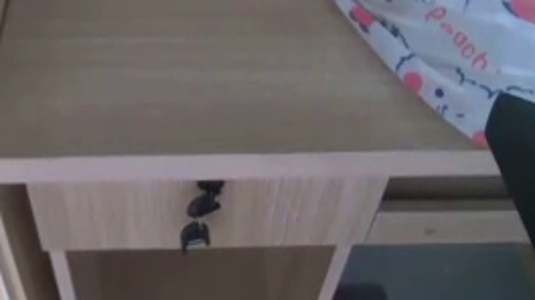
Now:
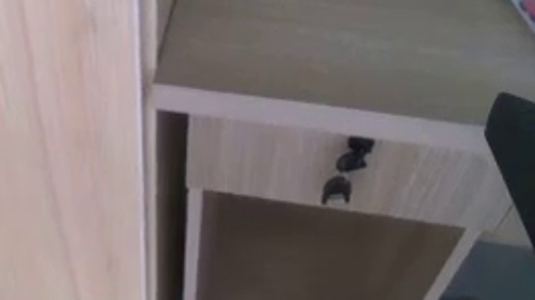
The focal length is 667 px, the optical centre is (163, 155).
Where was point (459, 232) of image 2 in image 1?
[330, 249]
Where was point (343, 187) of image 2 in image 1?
[200, 232]
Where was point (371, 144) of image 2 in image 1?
[221, 185]
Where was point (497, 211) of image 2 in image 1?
[361, 226]
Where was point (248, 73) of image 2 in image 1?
[79, 131]
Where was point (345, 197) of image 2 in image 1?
[205, 240]
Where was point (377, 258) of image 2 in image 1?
[271, 267]
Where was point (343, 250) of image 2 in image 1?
[238, 261]
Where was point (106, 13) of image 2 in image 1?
out of view
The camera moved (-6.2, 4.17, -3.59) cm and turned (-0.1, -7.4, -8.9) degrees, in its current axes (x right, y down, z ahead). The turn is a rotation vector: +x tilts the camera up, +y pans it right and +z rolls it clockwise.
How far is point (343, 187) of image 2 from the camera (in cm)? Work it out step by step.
Match in image 1: (200, 232)
Lens distortion: small
Without the rotation = (200, 232) rotated by (0.1, 7.4, 8.9) degrees = (275, 244)
Disparity in x = 275 - 343 = -68 px
Pixels from centre = 275 - 163 = 112 px
Depth = (focal length * move right - pixels from centre * move ahead) / disparity = (667 * (-6.2) - 112 * (-3.59)) / (-68) = (-4135.4 - (-402.08)) / (-68) = -3733.32 / (-68) = 54.9 cm
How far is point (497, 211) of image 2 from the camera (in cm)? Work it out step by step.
Match in image 1: (361, 226)
Lens distortion: small
Without the rotation = (361, 226) rotated by (0.1, 7.4, 8.9) degrees = (444, 266)
Disparity in y = 266 - 211 = 55 px
Pixels from centre = 266 - 155 = 111 px
Depth = (focal length * move down - pixels from centre * move ahead) / disparity = (667 * 4.17 - 111 * (-3.59)) / 55 = (2781.39 - (-398.49)) / 55 = 3179.88 / 55 = 57.8 cm
